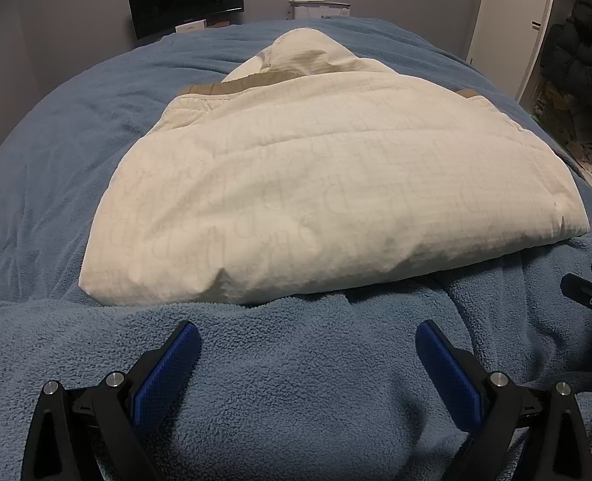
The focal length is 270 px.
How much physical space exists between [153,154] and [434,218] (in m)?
0.230

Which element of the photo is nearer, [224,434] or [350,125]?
[224,434]

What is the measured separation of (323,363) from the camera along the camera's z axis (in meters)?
0.131

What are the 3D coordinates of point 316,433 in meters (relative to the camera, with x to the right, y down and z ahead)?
(0.009, 0.094, 0.105)

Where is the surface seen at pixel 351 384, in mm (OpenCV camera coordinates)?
(30, 79, 128)

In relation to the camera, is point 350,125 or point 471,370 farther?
point 350,125

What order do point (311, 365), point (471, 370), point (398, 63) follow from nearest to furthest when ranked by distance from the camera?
point (471, 370)
point (311, 365)
point (398, 63)

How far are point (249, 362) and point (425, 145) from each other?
0.637 feet

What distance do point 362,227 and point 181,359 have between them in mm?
120

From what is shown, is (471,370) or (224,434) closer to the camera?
(471,370)

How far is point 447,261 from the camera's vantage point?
0.554 ft

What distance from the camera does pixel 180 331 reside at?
10.3 centimetres

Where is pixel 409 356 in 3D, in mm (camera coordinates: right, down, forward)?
(70, 72, 144)

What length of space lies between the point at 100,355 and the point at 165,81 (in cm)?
61.8

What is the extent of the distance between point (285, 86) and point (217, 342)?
0.270 m

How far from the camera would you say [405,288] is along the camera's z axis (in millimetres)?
183

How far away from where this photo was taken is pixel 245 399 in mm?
111

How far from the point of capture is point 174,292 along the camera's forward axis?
145 millimetres

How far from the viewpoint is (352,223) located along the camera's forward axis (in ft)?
0.509

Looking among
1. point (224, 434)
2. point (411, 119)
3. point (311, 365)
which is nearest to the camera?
point (224, 434)

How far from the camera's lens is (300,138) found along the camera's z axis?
19.0 centimetres

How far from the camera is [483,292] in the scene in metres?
0.176

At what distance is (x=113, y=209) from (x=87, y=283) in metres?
0.060
